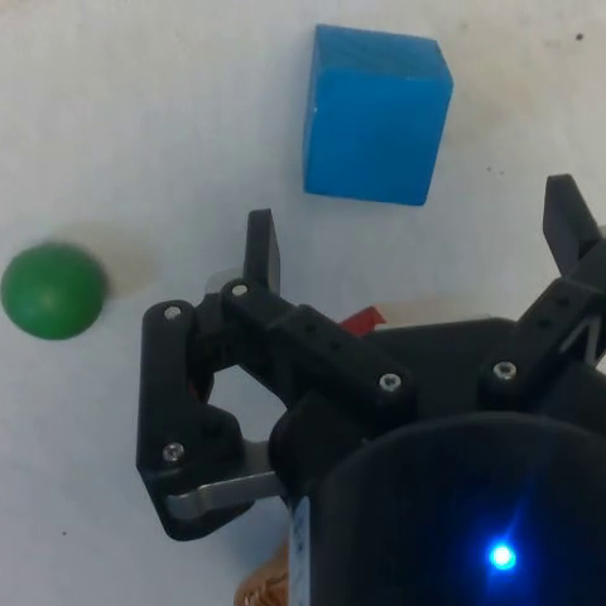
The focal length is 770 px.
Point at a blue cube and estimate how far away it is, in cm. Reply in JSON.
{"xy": [374, 114], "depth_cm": 27.1}
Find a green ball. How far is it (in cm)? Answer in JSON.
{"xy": [53, 291], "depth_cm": 33.4}
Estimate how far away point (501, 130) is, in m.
0.334
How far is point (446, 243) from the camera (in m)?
0.367
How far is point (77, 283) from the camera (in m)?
0.341
